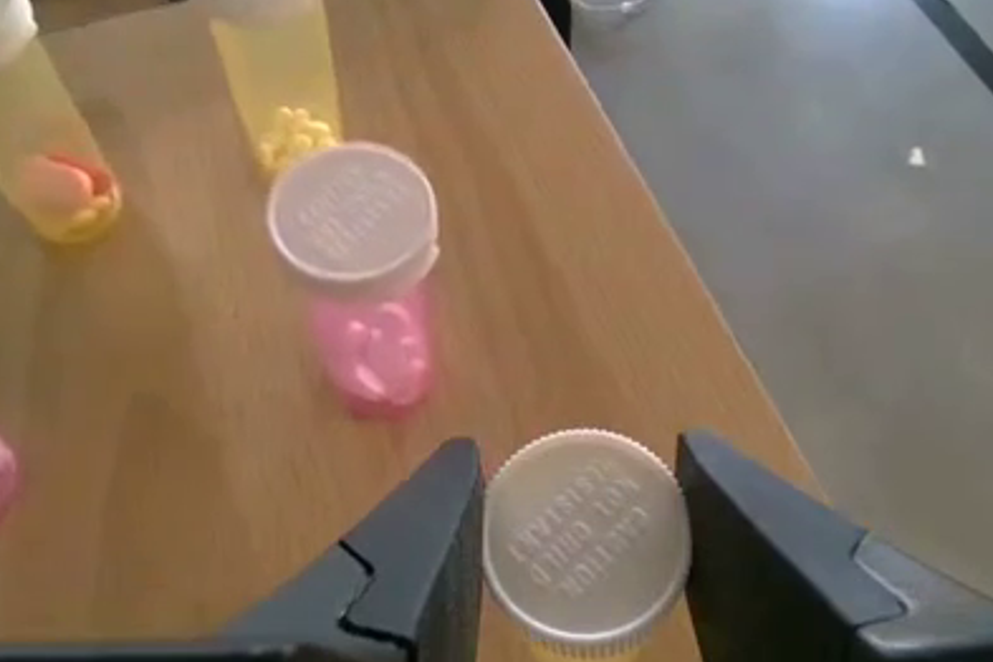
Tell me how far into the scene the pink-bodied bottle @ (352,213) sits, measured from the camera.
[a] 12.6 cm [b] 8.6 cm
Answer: [a] 12.6 cm
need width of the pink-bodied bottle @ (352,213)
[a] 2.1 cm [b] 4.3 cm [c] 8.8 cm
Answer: [a] 2.1 cm
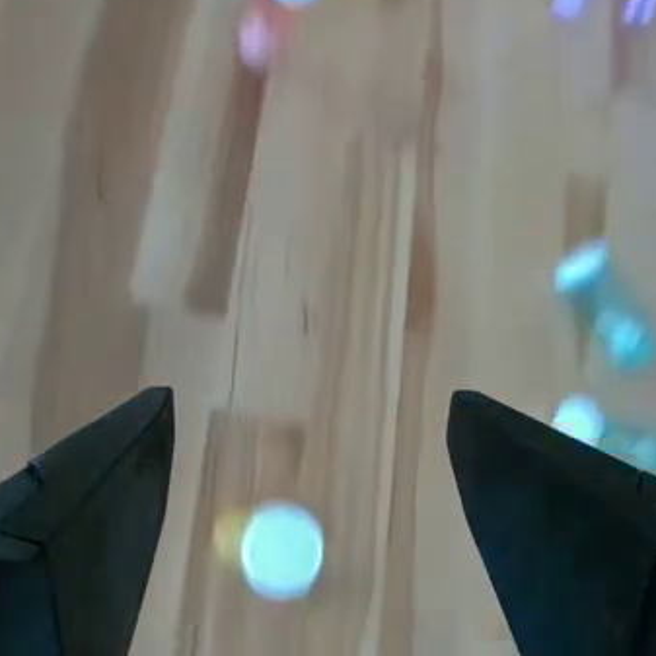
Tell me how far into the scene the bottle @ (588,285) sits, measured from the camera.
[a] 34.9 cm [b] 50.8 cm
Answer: [a] 34.9 cm
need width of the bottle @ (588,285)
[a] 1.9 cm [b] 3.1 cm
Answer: [b] 3.1 cm
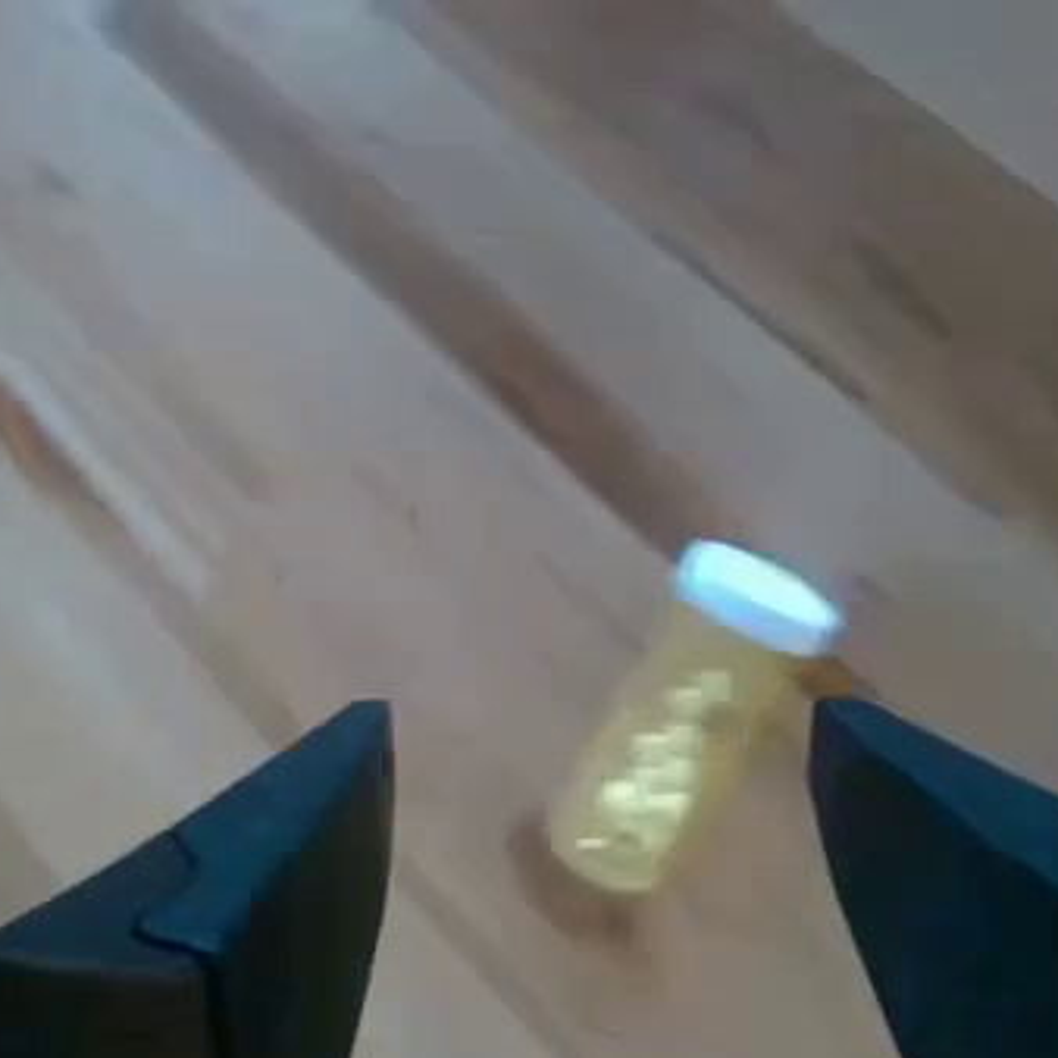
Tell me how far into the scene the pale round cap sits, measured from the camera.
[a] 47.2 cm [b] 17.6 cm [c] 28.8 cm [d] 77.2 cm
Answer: [b] 17.6 cm
